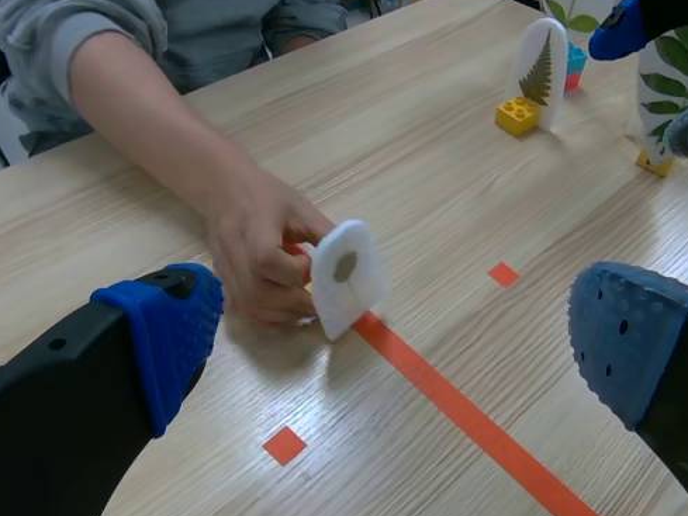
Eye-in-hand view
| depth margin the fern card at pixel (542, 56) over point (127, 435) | 43.7 cm |
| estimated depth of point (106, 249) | 45.9 cm |
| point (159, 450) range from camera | 34.4 cm |
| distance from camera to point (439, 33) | 71.7 cm |
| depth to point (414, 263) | 45.0 cm |
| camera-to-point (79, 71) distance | 45.5 cm |
